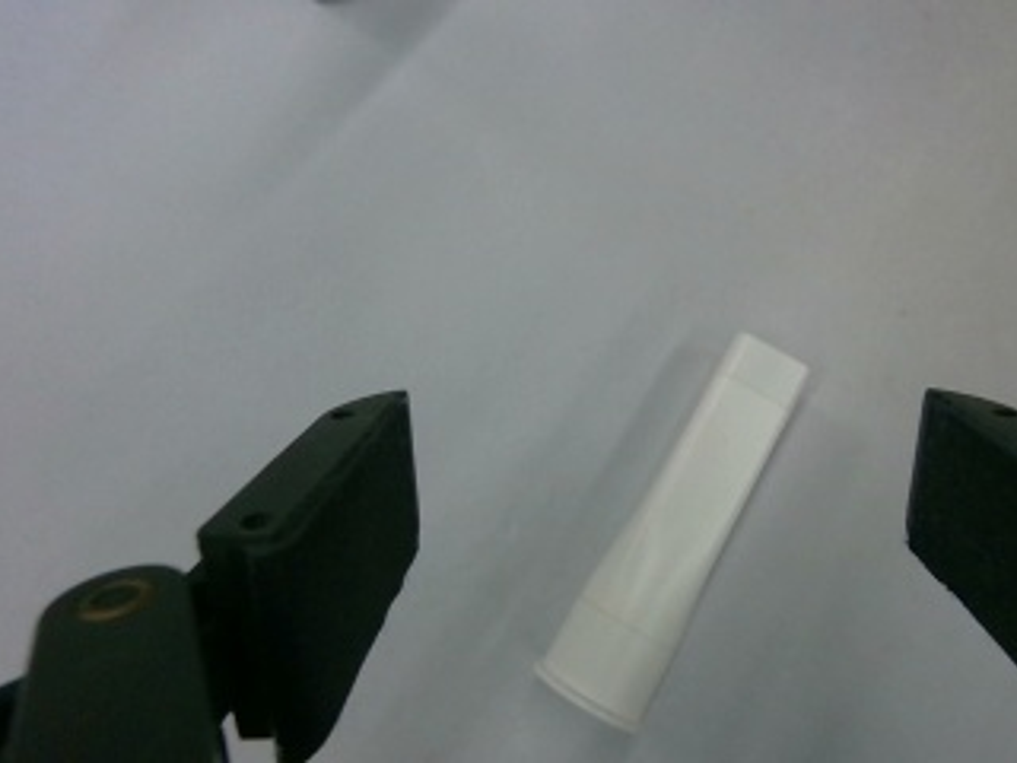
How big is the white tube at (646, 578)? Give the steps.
Real span ≈ 8.6 cm
Endpoints: (582, 706), (763, 345)
Apparent span = √((763 − 582)² + (706 − 345)²) = 404 px
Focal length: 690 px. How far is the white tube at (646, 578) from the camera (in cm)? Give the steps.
Distance = focal length × real span ÷ apparent span = 690 × 8.6 ÷ 404 = 14.7 cm
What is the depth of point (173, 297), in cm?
17.5
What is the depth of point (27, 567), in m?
0.160
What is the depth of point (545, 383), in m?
0.175
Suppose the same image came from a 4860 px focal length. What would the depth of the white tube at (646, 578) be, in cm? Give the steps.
Distance = focal length × real span ÷ apparent span = 4860 × 8.6 ÷ 404 = 103.5 cm
